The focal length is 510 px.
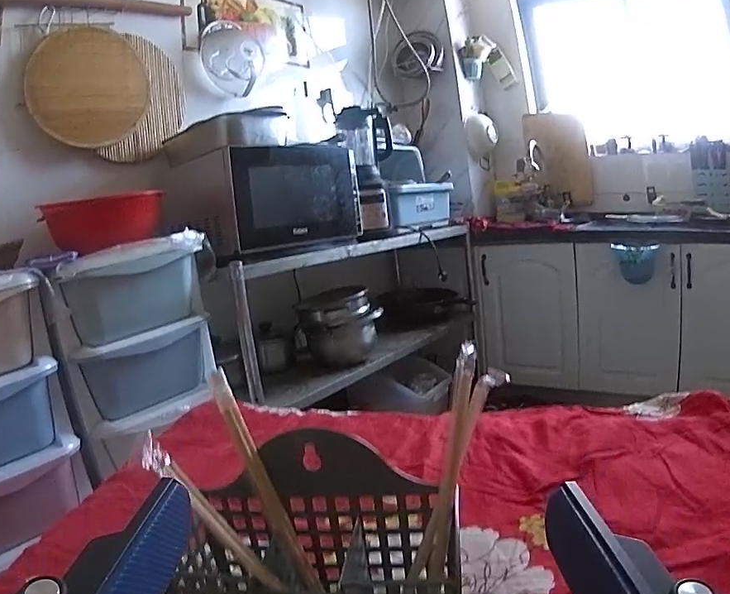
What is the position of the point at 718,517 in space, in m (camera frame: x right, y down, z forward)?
(0.307, 0.179, 0.328)

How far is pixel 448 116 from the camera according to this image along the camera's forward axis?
7.375 feet

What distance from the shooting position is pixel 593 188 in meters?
2.191

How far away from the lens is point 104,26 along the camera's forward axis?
115.9 cm

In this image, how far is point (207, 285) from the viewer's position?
118.3 cm

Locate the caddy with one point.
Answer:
[322,589]

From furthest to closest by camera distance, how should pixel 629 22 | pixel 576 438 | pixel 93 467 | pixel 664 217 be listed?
pixel 629 22 > pixel 664 217 > pixel 93 467 > pixel 576 438

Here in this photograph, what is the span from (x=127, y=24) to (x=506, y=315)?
1.736m

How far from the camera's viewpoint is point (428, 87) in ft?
7.185

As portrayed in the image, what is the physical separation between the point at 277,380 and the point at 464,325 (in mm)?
937

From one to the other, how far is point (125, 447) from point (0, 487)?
0.953 ft

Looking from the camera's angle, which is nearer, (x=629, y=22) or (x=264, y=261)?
(x=264, y=261)

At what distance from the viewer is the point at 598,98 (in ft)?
7.131

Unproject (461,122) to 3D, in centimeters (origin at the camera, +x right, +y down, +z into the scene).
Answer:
(44.1, -81.7, 223.1)

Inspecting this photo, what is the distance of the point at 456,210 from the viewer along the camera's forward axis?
2228mm

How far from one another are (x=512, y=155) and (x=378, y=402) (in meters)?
1.451

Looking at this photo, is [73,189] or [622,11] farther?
[622,11]

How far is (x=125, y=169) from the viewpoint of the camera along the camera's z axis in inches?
49.21
